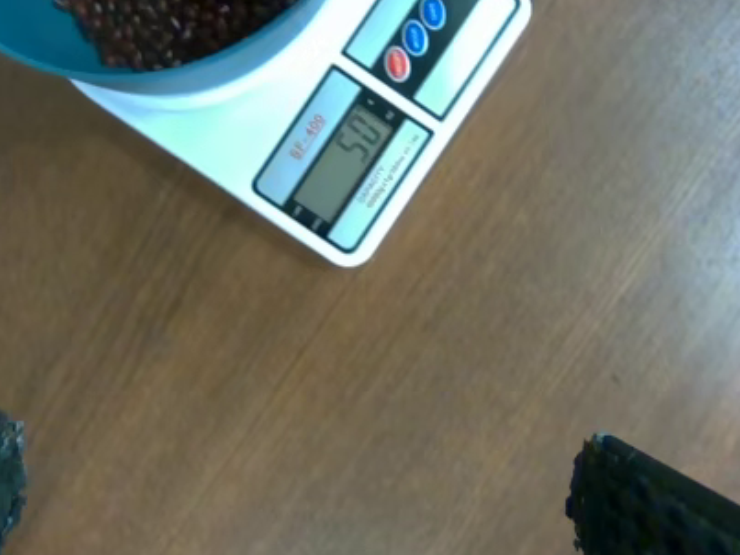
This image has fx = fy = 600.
Query: How far should the end effector advance along its axis to be level with the display?
[1] 3.6 centimetres [2] 11.1 centimetres [3] 19.5 centimetres [4] 6.3 centimetres
Result: [3]
Query: By how much should the gripper move forward to bring its tips level with the white scale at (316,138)?
[1] 4.7 centimetres [2] 39.5 centimetres [3] 19.4 centimetres [4] 9.6 centimetres
Result: [3]
Query: How much should the claw move across and up or down to aim at the display?
[1] left: 2.5 centimetres, then up: 0.1 centimetres [2] right: 2.5 centimetres, then up: 0.1 centimetres
Result: [2]
Query: What's the sideways correction so the jaws line up with the white scale?
Result: Right: 0.4 centimetres.
